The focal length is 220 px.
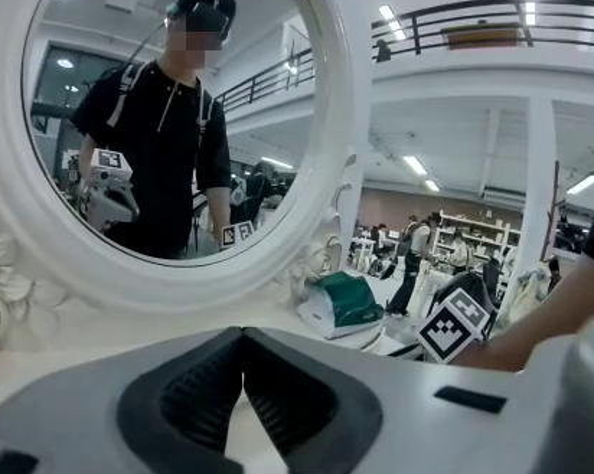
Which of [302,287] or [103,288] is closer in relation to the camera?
[103,288]

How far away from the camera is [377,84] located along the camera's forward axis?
2354 mm

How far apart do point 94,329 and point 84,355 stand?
0.120ft

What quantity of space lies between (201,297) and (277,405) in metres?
0.199

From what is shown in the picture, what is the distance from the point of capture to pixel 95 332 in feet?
0.542

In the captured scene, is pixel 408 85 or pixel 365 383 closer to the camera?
pixel 365 383

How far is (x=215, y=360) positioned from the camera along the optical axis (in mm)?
79

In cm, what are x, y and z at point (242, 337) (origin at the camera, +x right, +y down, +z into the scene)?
(-2.4, 4.9, 9.9)

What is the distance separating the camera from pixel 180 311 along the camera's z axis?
0.761 feet

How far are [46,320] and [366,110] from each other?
2.532 ft

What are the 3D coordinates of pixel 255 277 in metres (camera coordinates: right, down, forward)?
(-0.058, 0.059, 0.309)

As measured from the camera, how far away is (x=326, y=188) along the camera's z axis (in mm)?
396

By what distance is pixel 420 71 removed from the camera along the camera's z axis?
1945mm

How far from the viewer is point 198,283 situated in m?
0.242

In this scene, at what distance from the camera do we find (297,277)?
403mm

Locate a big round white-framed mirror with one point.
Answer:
[167, 98]

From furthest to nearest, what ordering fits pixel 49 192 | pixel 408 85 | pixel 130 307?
pixel 408 85, pixel 130 307, pixel 49 192

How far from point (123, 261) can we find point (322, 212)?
318 millimetres
